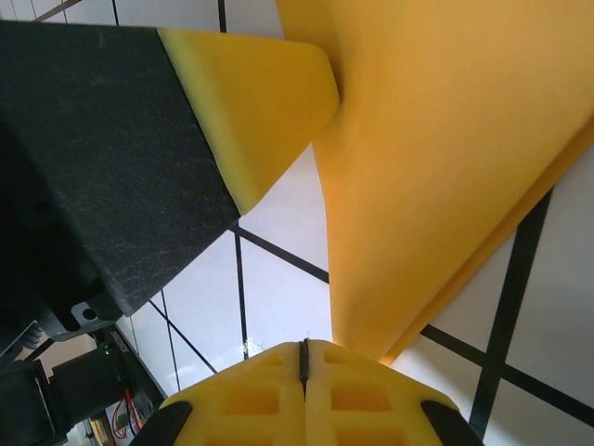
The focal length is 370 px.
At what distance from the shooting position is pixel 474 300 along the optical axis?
7.9cm

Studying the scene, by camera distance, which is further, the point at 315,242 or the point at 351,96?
the point at 315,242

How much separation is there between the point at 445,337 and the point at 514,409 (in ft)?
0.064

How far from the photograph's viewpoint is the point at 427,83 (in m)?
0.074

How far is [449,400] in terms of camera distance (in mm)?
64

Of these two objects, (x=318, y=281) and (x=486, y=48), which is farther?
(x=318, y=281)

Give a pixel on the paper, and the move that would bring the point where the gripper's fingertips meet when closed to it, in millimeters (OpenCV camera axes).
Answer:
[445, 157], offset (29, -49, -18)

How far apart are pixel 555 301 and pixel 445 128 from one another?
0.126ft

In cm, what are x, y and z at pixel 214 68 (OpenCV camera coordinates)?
(-1.5, -2.8, 6.5)

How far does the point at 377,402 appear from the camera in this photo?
0.071 metres

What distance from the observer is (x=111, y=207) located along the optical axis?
0.066 metres

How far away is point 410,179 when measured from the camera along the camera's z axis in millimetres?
83

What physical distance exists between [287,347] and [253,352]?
89 millimetres

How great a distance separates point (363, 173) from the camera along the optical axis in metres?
0.092

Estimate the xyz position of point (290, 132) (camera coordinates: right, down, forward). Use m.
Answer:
(-0.001, -0.020, 0.078)

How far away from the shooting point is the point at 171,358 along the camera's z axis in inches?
10.84

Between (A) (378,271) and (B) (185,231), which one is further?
(A) (378,271)

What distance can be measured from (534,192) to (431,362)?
49 mm
